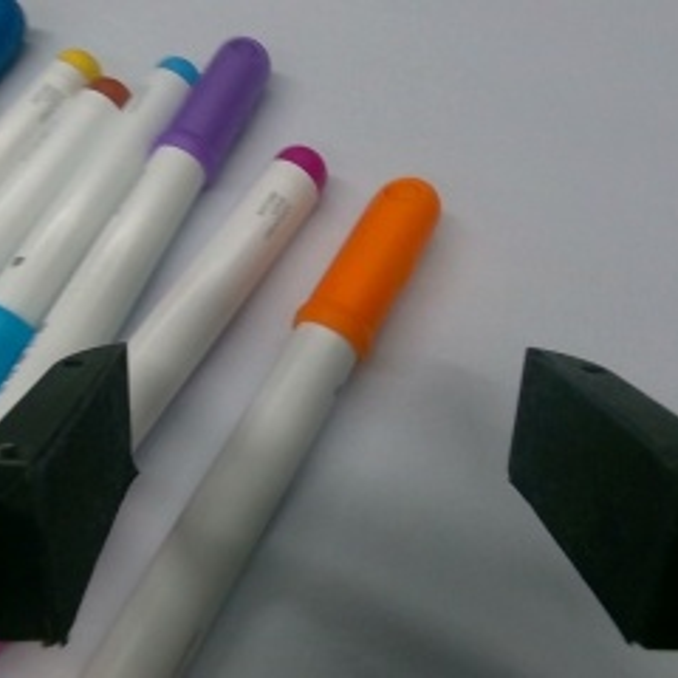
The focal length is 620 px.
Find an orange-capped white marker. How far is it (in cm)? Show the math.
Position in the image: (286, 402)
Opposite edges: (242, 421), (303, 456)
Span in pixels = sqrt((303 - 242)^2 + (456 - 421)^2) = 70 px
Real span ≈ 1.4 cm
Depth = focal length * real span / span in pixels = 620 * 1.4 / 70 = 12.4 cm
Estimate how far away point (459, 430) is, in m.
0.129
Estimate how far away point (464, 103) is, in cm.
17.4
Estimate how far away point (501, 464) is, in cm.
12.5
